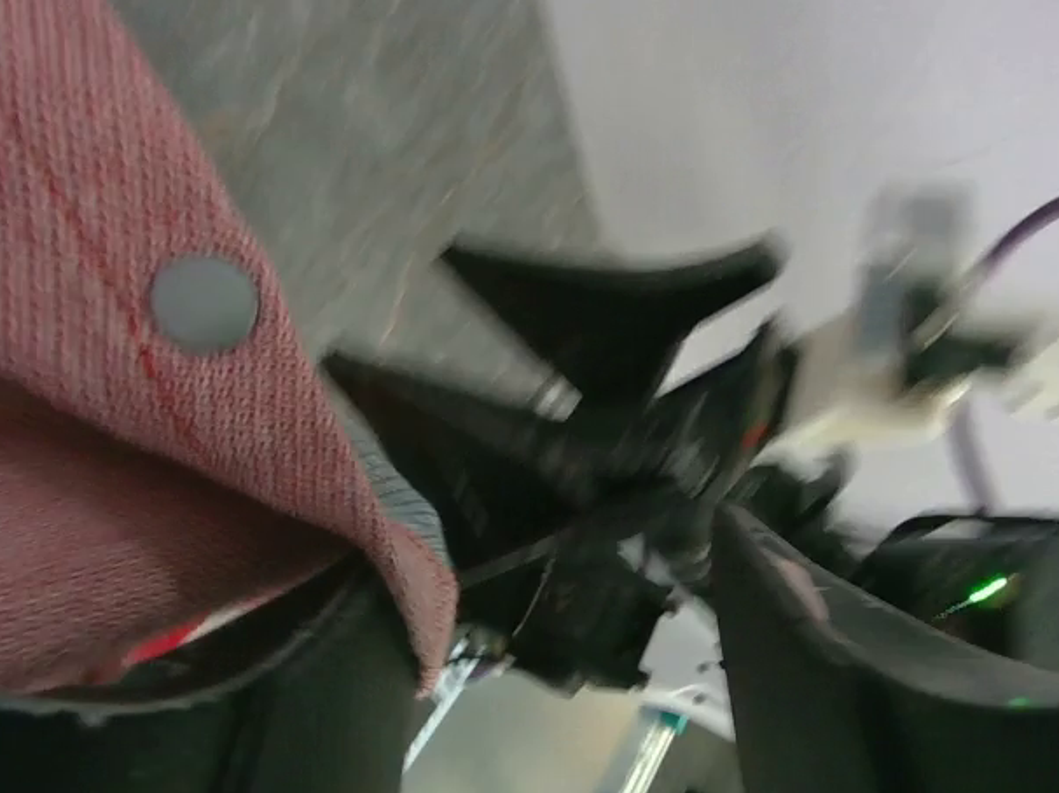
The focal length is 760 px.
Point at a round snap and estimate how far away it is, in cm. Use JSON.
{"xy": [203, 303], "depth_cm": 9.7}
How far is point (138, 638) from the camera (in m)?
0.112
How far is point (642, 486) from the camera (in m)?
0.194
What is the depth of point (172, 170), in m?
0.094
